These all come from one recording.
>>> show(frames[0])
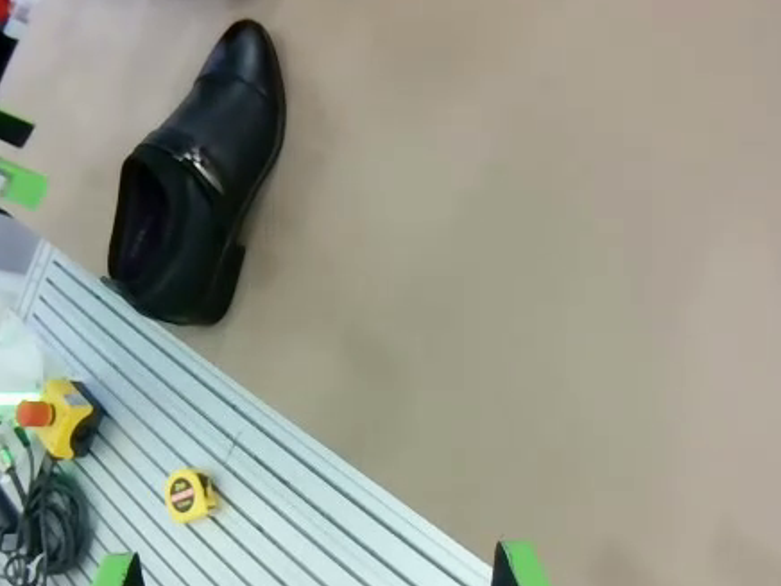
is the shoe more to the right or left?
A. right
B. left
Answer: B. left
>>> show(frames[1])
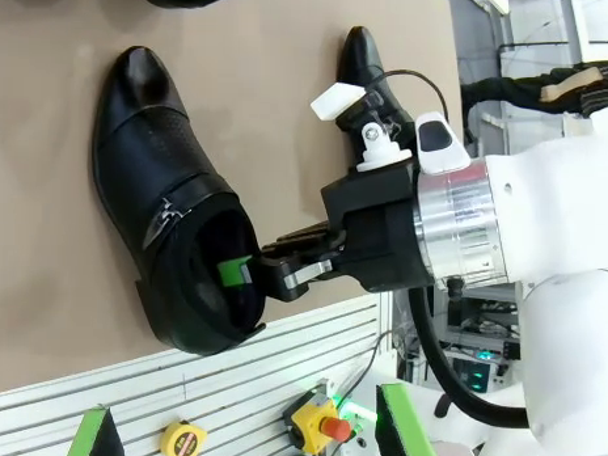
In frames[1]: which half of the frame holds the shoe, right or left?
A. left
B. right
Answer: A. left
